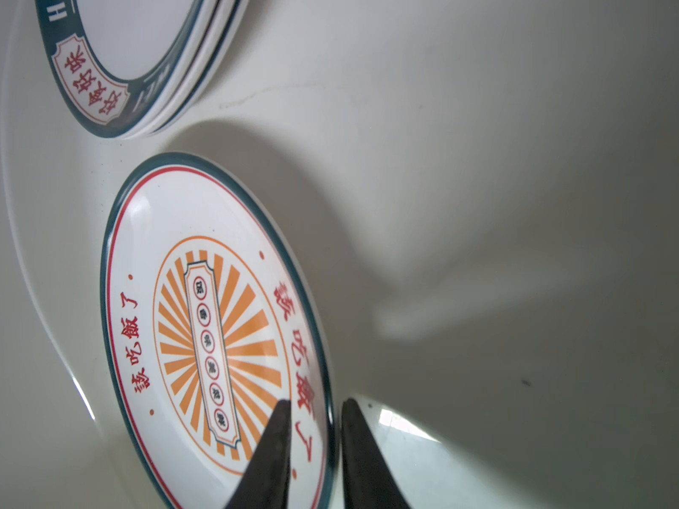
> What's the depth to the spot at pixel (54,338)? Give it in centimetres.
16.8 centimeters.
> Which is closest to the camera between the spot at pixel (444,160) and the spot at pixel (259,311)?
The spot at pixel (444,160).
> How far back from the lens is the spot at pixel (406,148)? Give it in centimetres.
7.9 centimeters.
